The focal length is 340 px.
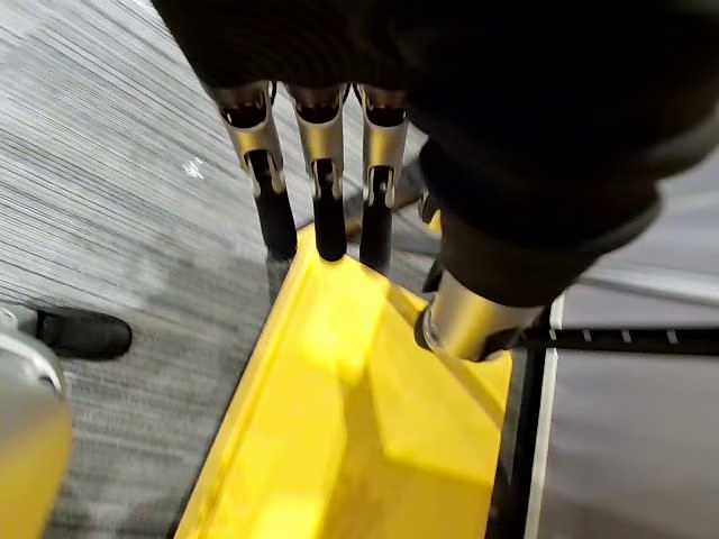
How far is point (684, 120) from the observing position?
75 mm

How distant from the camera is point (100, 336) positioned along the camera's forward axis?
0.465 m

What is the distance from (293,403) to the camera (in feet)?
1.261

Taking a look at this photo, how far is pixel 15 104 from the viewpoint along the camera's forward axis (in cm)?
44.9

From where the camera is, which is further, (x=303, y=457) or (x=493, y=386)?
(x=493, y=386)

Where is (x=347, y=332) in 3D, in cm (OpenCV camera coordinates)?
(-2.9, 6.9, 43.0)

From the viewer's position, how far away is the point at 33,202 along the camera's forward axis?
0.446 m

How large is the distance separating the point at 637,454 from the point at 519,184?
0.831 meters

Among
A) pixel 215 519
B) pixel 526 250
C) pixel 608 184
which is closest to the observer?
pixel 608 184

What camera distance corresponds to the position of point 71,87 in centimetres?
48.9

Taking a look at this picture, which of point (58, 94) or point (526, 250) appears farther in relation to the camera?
point (58, 94)

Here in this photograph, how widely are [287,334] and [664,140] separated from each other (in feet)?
1.201

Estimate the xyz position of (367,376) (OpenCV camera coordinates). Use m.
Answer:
(-0.003, 0.126, 0.434)

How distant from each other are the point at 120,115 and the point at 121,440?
1.583 feet

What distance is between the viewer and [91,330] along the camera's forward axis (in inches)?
18.09

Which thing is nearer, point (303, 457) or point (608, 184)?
point (608, 184)

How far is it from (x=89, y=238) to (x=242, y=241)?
0.205m

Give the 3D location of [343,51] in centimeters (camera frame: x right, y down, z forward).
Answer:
(-0.6, -4.6, 6.9)

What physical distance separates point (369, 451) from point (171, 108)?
608mm

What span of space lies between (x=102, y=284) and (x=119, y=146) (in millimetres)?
212

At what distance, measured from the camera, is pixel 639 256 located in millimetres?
787

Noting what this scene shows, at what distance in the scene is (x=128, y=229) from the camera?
50.1 centimetres

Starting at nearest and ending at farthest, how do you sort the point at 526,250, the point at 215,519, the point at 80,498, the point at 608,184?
the point at 608,184 < the point at 526,250 < the point at 215,519 < the point at 80,498
